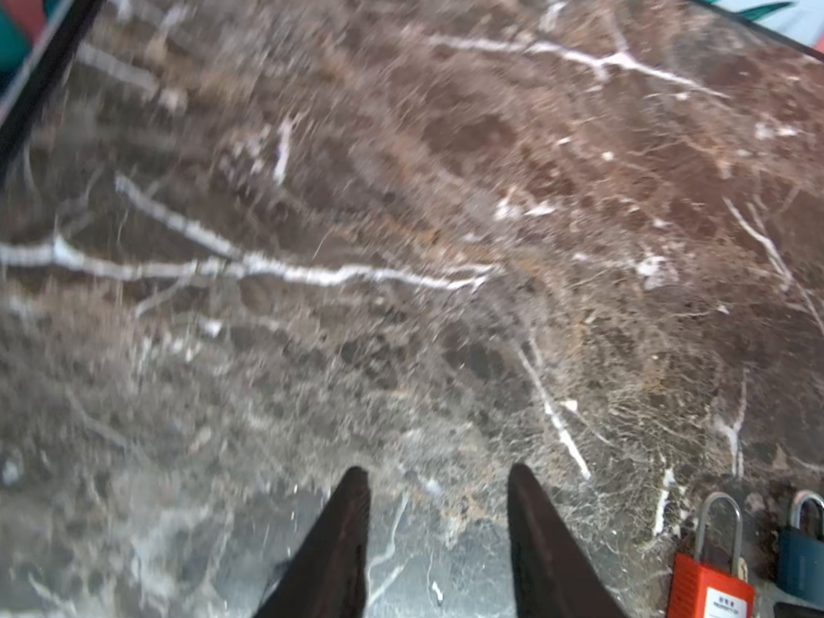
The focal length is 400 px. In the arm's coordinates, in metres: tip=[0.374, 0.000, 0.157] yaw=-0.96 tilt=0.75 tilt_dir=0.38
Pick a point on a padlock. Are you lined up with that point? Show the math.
Padlock: at (712, 599)
Spot straight below the gripper: (376, 420)
Error right in the image ≈ 0.193 m
Error up in the image ≈ -0.095 m
Image right, in the arm's axes = (cos(yaw), sin(yaw)) = (cos(-0.96), sin(-0.96)) = (0.574, -0.819)
Image up, in the arm's axes = (-sin(yaw), cos(yaw)) = (0.819, 0.574)
Move = error right * image right + error up * image up = 0.193 * (0.574, -0.819) + (-0.095) * (0.819, 0.574) = (0.033, -0.213) m
Goal = tip + move = (0.374, 0.000) + (0.033, -0.213) = (0.407, -0.213) m
Distance to move = sqrt(0.033^2 + (-0.213)^2) = 0.216 m
Lined up (within 0.02 m)? 0.216 >= 0.02, so no
